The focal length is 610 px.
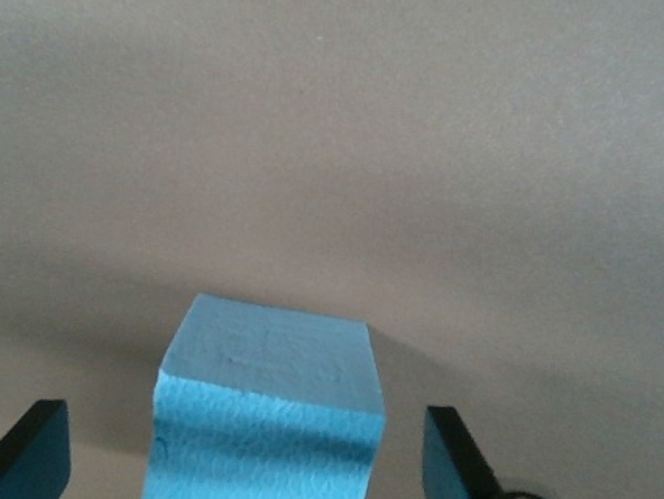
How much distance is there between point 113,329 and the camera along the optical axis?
20.3 cm

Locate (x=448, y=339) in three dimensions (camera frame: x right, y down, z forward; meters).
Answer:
(0.038, 0.030, 0.208)

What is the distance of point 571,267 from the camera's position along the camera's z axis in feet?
0.669

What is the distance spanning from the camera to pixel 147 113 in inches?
7.32

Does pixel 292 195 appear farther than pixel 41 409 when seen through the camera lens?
Yes

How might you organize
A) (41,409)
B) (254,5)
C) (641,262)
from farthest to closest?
(641,262) > (254,5) > (41,409)

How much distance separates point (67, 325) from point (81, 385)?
0.023 metres

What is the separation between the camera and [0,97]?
18.3 centimetres

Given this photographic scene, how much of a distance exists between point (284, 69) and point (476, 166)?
6.8 centimetres

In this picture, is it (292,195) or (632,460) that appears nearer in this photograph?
(292,195)

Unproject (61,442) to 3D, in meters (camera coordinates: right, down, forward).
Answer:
(-0.066, 0.047, 0.146)

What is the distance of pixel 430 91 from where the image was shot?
0.617 ft

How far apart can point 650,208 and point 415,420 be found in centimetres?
10.4

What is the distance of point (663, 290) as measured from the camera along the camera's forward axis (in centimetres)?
20.7

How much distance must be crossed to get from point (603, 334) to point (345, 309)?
87 mm

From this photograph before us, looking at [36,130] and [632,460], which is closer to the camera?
[36,130]

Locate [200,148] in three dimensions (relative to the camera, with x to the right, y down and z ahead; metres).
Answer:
(-0.042, -0.032, 0.189)

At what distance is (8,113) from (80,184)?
0.032 meters

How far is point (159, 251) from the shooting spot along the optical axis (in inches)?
7.76

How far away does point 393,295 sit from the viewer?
20.4 centimetres

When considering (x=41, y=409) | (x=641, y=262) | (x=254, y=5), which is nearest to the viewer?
(x=41, y=409)

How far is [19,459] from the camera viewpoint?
123mm

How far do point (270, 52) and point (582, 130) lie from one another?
100mm
